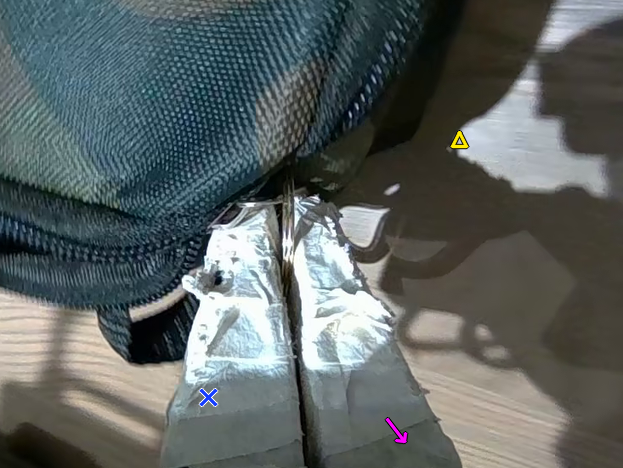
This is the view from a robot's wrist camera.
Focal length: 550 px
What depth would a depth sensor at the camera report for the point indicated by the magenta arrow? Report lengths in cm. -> 8.3
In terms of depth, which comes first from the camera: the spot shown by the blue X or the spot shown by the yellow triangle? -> spot shown by the blue X
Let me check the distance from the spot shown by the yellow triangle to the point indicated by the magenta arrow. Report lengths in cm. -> 18.8
